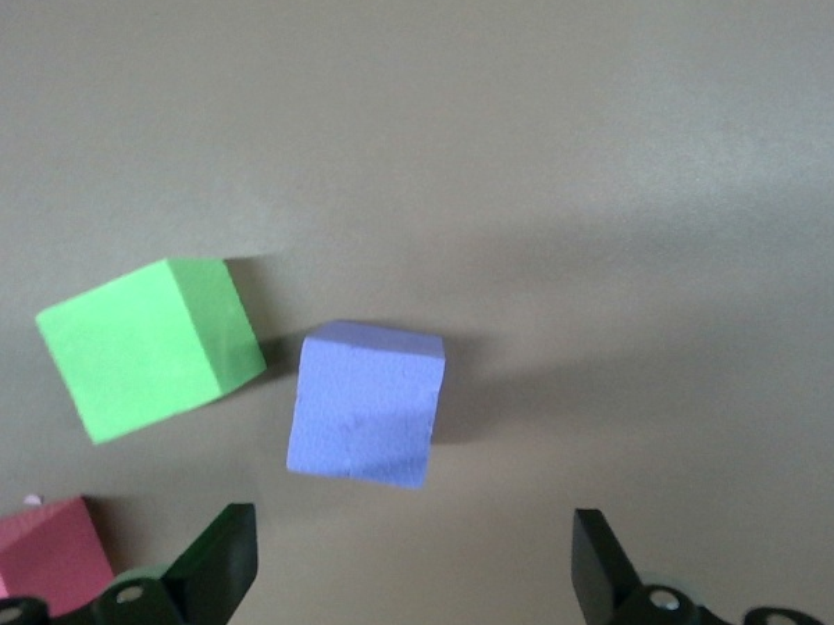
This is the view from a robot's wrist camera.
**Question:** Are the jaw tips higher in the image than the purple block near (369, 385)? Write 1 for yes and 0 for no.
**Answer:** 0

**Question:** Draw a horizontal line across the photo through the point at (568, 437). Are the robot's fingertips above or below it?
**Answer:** below

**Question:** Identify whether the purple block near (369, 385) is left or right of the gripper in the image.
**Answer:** left

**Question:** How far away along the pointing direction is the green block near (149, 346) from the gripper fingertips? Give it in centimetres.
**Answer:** 5.8 cm

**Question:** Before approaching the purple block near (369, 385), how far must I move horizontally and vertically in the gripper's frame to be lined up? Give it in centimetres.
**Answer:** 2.3 cm to the left; 3.5 cm up

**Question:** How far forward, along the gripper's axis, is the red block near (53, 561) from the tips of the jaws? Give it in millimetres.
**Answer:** 89 mm

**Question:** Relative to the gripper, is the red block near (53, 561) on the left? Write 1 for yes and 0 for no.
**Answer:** 1

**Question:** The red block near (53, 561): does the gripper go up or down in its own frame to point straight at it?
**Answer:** down

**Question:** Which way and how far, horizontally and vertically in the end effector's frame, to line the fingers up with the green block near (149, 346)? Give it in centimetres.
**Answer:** 11.2 cm to the left; 5.2 cm up

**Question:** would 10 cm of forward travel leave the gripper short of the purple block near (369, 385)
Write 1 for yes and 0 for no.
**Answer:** 0

